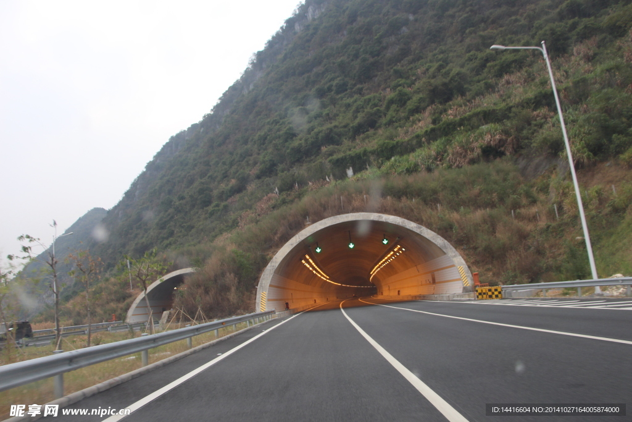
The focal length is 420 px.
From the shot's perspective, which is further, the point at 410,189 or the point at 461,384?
the point at 410,189

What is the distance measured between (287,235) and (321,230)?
21.1 feet

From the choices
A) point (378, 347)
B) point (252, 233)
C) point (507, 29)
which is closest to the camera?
point (378, 347)

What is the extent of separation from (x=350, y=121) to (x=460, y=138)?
115 ft

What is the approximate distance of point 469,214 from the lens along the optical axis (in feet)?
97.5

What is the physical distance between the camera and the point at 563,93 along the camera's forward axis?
35062 mm

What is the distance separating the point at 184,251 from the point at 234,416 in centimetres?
4300

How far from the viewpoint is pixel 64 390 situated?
5.60m

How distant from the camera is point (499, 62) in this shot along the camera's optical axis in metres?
55.4

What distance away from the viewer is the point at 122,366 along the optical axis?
305 inches

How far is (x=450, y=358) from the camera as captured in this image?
616cm

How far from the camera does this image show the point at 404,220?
89.7 ft

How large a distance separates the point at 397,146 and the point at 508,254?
28.0 metres

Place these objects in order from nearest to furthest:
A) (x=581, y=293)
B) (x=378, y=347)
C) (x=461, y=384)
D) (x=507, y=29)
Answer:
1. (x=461, y=384)
2. (x=378, y=347)
3. (x=581, y=293)
4. (x=507, y=29)

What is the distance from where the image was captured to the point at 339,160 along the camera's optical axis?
59.6 m

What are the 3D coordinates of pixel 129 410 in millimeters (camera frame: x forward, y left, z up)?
(4566, 2041, -2187)

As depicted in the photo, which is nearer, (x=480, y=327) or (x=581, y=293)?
(x=480, y=327)

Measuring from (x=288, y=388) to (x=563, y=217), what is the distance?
2545 centimetres

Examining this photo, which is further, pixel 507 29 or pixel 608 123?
pixel 507 29

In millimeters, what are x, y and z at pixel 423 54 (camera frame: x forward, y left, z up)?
(78250, -20126, 29465)

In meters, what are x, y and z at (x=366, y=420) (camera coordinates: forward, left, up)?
(3.65, -0.45, -1.84)

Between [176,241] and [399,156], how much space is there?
45.9 m

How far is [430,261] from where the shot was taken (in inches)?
1191
